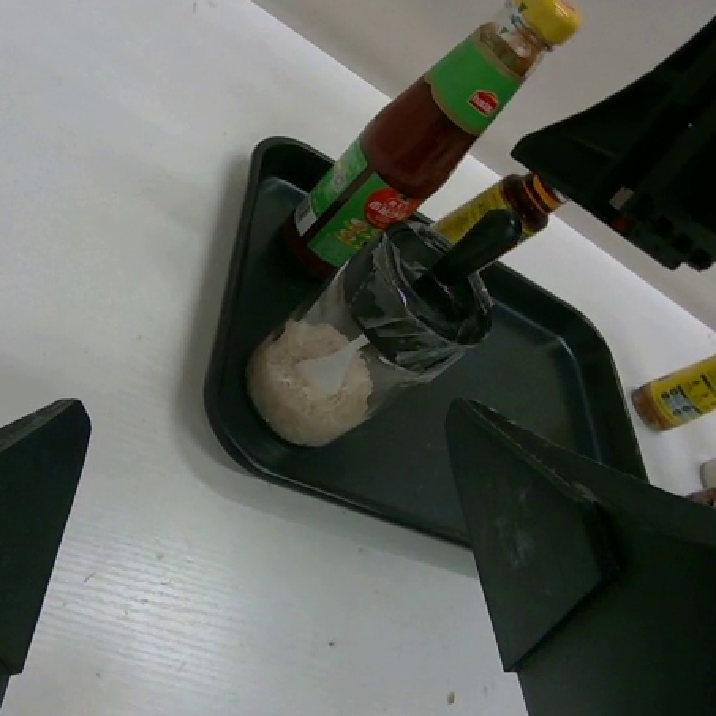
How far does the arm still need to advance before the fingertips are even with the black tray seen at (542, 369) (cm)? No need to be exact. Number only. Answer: 21
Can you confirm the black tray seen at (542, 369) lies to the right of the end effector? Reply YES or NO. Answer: YES
